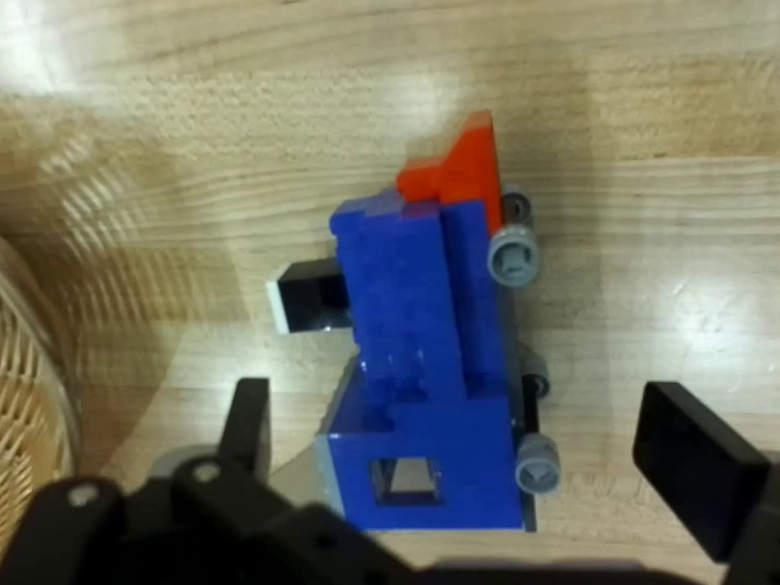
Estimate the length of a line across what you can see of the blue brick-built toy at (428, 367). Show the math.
True span ≈ 9.6 cm
Edges: (409, 164), (444, 527)
Span in pixels = √((444 - 409)² + (527 - 164)²) = 365 px
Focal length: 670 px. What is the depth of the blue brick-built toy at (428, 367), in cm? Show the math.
Distance = focal length × true span / span in pixels = 670 × 9.6 / 365 = 17.6 cm
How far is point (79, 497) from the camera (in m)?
0.103
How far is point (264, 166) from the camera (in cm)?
20.6
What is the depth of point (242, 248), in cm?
21.8
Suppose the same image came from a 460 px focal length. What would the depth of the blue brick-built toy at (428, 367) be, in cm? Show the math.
Distance = focal length × true span / span in pixels = 460 × 9.6 / 365 = 12.1 cm
